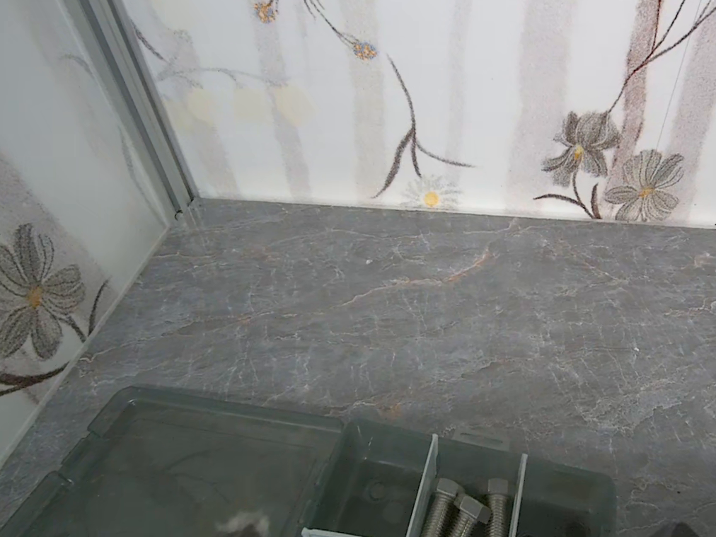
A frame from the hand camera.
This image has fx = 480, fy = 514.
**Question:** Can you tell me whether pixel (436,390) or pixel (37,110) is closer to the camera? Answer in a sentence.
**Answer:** From the camera's viewpoint, the closer of pixel (436,390) and pixel (37,110) is pixel (436,390).

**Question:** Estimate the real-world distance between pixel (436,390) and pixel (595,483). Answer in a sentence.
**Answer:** The straight-line distance between pixel (436,390) and pixel (595,483) is 6.3 inches.

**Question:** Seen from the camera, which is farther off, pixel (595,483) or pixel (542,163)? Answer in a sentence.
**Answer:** Between pixel (595,483) and pixel (542,163), the more distant from the lens is pixel (542,163).

